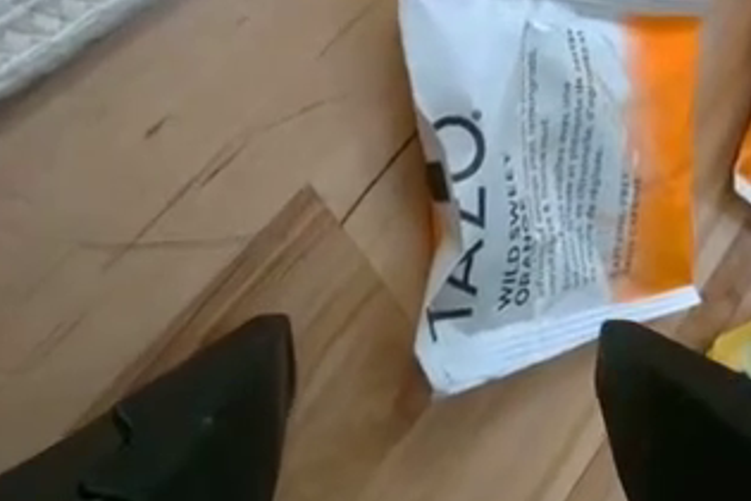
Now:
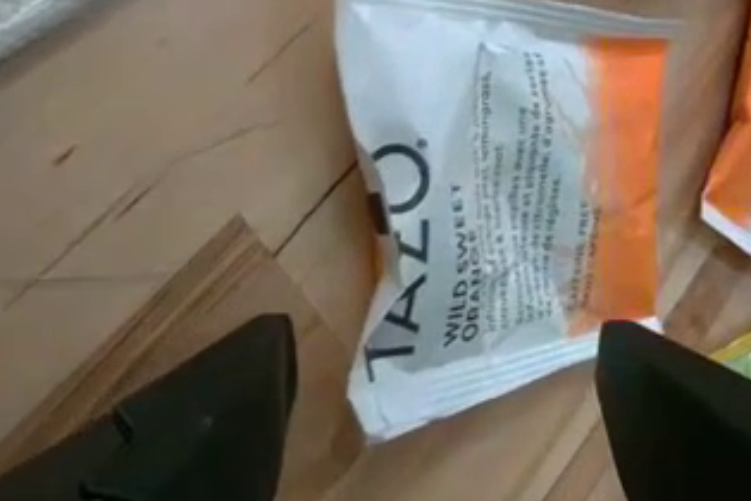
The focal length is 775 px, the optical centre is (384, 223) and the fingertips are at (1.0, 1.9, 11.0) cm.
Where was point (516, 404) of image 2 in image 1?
[564, 366]
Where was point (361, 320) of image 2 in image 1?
[422, 284]
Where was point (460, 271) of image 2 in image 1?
[513, 237]
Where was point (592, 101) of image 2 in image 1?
[631, 76]
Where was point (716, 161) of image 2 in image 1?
[747, 134]
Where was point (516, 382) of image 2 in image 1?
[563, 346]
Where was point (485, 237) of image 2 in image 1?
[533, 206]
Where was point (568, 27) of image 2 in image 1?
[608, 5]
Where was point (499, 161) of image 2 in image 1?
[545, 133]
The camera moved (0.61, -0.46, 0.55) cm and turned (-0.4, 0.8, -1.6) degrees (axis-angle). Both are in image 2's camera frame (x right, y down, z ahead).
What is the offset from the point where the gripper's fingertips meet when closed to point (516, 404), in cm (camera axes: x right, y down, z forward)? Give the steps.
Match in image 1: (564, 366)
Lens distortion: small
With the camera's turn undone = (564, 366) rotated by (0.4, -0.8, 1.6) degrees = (548, 365)
Shift in y = 365 - 404 = -39 px
Pixels from centre = 365 - 223 = 142 px
Depth = (focal length * move down - pixels from centre * move ahead) / shift = (775 * (-0.46) - 142 * 0.55) / (-39) = (-356.5 - 78.1) / (-39) = -434.6 / (-39) = 11.1 cm
Right of the camera = (x - centre x) * depth / focal length = (516 - 384) * 11.1 / 775 = 1.9 cm
Down from the camera = (y - centre y) * depth / focal length = (404 - 223) * 11.1 / 775 = 2.6 cm
From the fingertips = (right, down, depth) - fingertips = (1.9, 2.6, 11.1) - (1.0, 1.9, 11.0) = (0.9, 0.7, 0.1) cm
Between the fingers? yes
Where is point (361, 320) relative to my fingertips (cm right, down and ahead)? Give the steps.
Match in image 1: (422, 284)
Lens distortion: small
With the camera's turn undone = (422, 284) rotated by (0.4, -0.8, 1.6) degrees = (410, 279)
Shift in x = 410 - 361 = 49 px
Pixels from centre = 410 - 384 = 26 px
Depth = (focal length * move right - pixels from centre * move ahead) / shift = (775 * 0.61 - 26 * 0.55) / 49 = (472.75 - 14.3) / 49 = 458.45 / 49 = 9.4 cm
Right of the camera = (x - centre x) * depth / focal length = (361 - 384) * 9.4 / 775 = -0.3 cm
Down from the camera = (y - centre y) * depth / focal length = (320 - 223) * 9.4 / 775 = 1.2 cm
From the fingertips = (right, down, depth) - fingertips = (-0.3, 1.2, 9.4) - (1.0, 1.9, 11.0) = (-1.3, -0.7, -1.6) cm
Between the fingers? maybe
